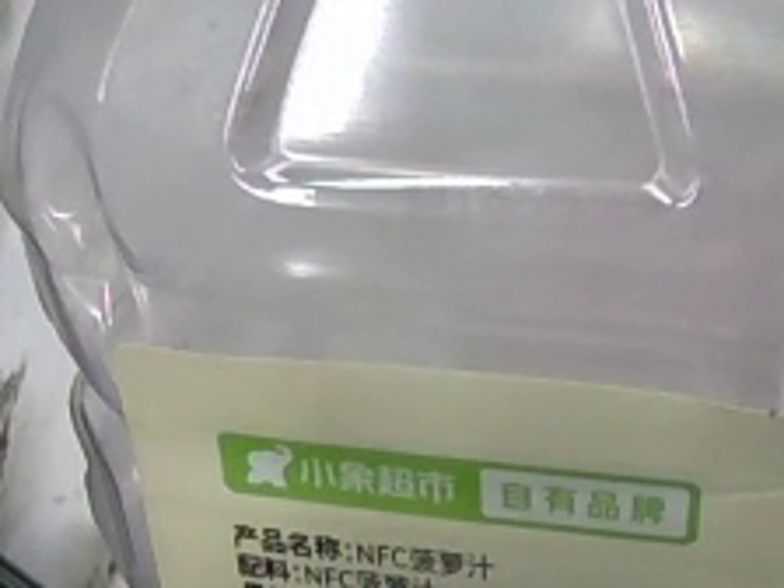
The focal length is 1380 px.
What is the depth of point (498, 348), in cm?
9.2
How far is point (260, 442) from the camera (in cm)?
9.8
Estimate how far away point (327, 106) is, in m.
0.094
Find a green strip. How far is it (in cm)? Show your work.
Location: (397, 484)
Endpoints: (222, 464), (699, 516)
Size in the image = √((699 − 222)² + (516 − 464)²) = 480 px
Real size ≈ 3.5 cm
Depth = focal length × real size ÷ size in the image = 1380 × 3.5 ÷ 480 = 10.1 cm
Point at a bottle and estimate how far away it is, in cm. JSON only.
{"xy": [488, 197], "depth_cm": 9.1}
